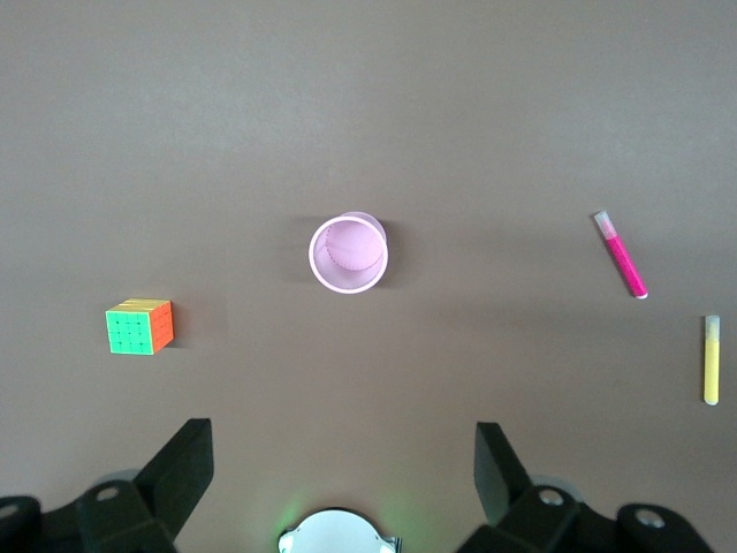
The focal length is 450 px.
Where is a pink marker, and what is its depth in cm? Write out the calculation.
Location: (636, 282)
Edge pixels: (599, 212), (643, 297)
Apparent size = sqrt((643 - 599)**2 + (297 - 212)**2) = 96 px
True size ~ 13.0 cm
Distance = focal length * true size / apparent size = 450 * 13.0 / 96 = 60.9 cm
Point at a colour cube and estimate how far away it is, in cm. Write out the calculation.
Location: (139, 323)
Edge pixels: (139, 298), (139, 354)
Apparent size = 354 - 298 = 56 px
True size ~ 7.9 cm
Distance = focal length * true size / apparent size = 450 * 7.9 / 56 = 63.5 cm
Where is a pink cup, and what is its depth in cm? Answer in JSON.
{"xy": [349, 252], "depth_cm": 60.2}
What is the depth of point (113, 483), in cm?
11.0
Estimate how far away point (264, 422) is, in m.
0.678
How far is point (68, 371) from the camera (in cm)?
67.5
